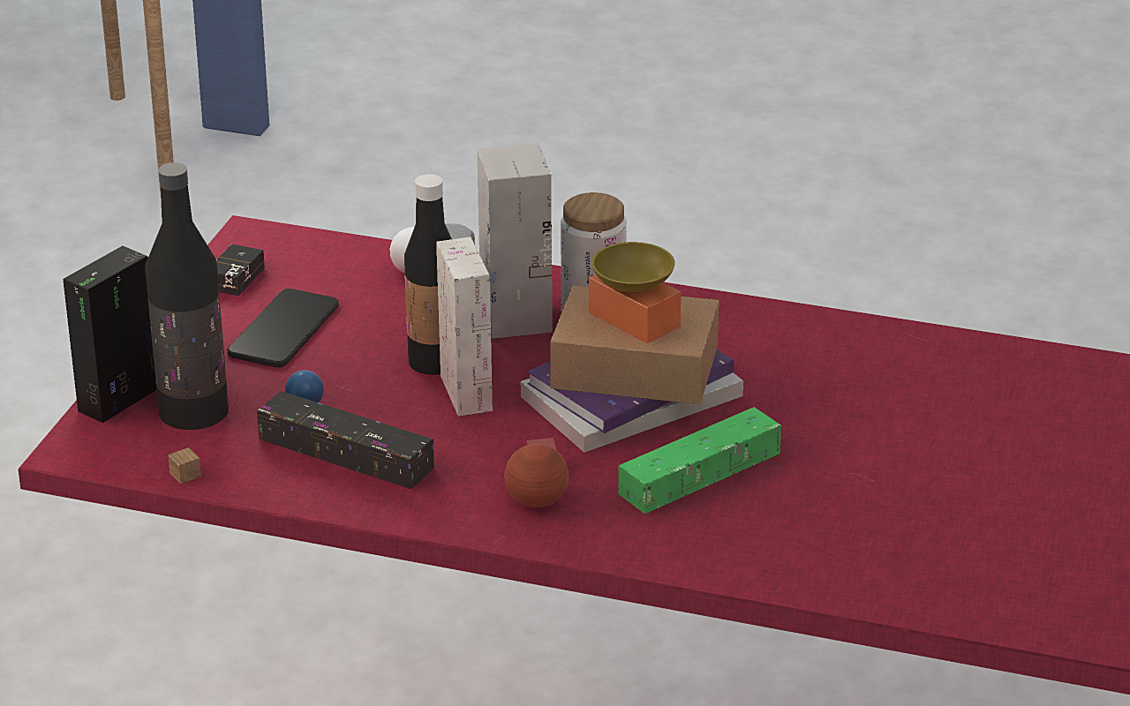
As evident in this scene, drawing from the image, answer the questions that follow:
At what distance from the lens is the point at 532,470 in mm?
2916

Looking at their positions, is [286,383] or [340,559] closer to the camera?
[286,383]

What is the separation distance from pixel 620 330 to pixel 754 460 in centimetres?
20.4

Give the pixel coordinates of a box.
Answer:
(110,334)

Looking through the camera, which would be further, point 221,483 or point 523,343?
point 523,343

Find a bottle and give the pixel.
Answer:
(184, 313)

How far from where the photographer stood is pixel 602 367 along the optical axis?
3.054 metres

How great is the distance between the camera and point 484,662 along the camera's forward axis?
376.8cm

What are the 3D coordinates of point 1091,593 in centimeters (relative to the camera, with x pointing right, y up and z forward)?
(52.5, -24.0, 282.8)

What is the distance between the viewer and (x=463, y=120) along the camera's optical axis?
509.9 cm

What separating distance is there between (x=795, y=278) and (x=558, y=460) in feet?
5.728

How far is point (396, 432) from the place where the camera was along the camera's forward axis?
3.010 m

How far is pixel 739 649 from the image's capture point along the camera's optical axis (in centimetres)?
379.0

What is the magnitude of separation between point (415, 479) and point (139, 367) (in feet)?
1.166

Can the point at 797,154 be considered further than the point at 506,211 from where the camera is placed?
Yes

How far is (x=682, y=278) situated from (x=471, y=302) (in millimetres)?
1614

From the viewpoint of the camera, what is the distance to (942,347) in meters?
3.224

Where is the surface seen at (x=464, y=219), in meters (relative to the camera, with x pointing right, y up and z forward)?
(-0.169, 0.226, 4.790)

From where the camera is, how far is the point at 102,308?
303.5 cm
